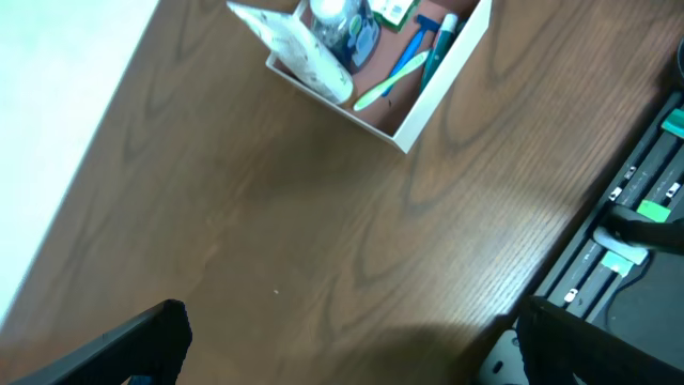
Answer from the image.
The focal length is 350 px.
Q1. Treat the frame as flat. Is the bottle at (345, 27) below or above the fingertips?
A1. above

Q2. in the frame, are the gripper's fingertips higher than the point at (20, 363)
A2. yes

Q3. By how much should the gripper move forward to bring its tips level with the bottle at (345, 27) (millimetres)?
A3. 357 mm

